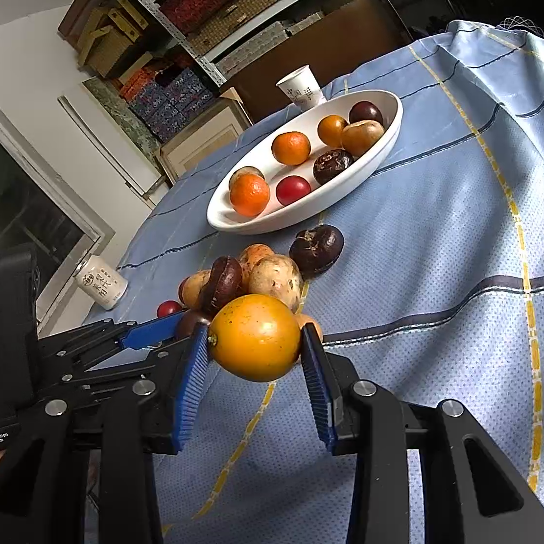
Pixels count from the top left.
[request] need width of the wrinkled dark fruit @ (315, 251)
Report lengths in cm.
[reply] About 3.9cm.
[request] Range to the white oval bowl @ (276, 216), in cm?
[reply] About 24.0cm.
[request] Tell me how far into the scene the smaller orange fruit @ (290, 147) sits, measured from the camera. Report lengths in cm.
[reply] About 33.5cm.
